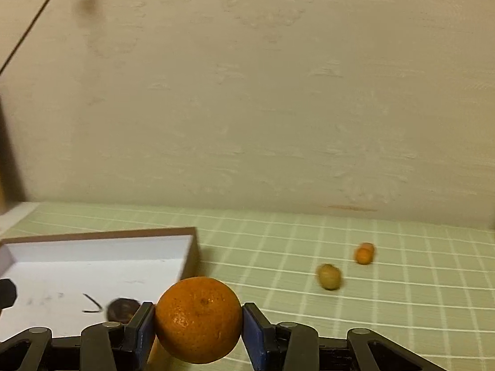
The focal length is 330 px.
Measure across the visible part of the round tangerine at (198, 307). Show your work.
True size ~ 3.6 cm
Edge pixels: (198, 276), (198, 364)
Apparent size = 364 - 276 = 88 px
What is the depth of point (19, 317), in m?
0.361
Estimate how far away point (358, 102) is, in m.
0.392
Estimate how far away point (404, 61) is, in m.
0.334
